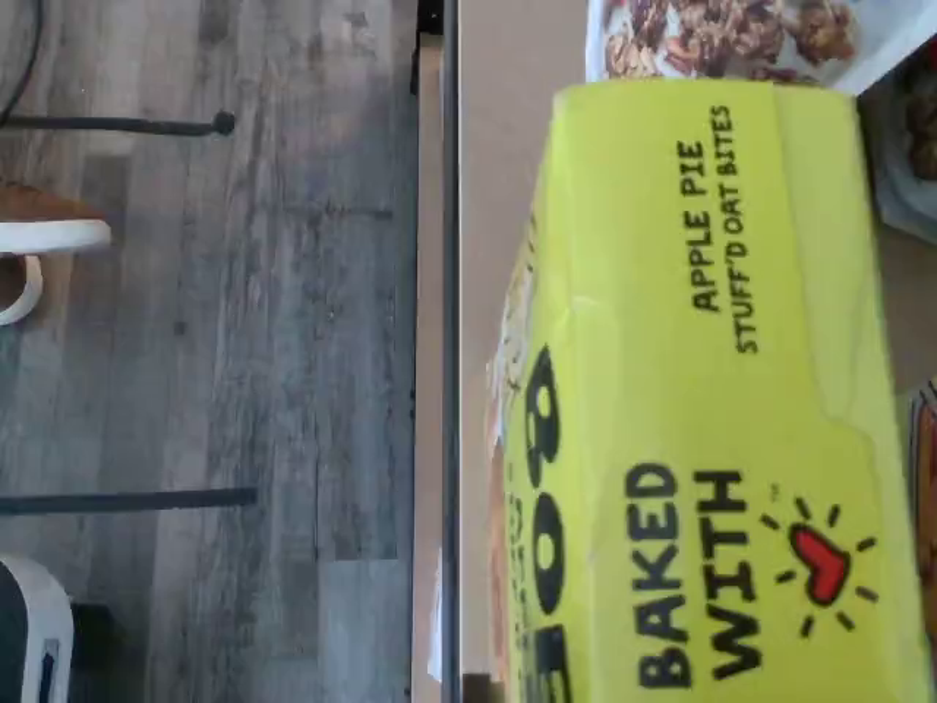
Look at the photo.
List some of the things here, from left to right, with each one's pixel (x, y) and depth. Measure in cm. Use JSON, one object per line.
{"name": "brown shoe", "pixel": [21, 279], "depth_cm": 98.8}
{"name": "brown shoe", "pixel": [32, 220], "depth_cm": 86.5}
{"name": "black and white device", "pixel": [37, 629], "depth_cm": 62.8}
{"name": "black metal rod", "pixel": [223, 123], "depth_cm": 111.5}
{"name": "black metal rod", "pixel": [232, 497], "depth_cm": 97.5}
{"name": "granola bag", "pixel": [846, 46], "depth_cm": 20.5}
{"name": "granola bag", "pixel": [899, 110], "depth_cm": 29.1}

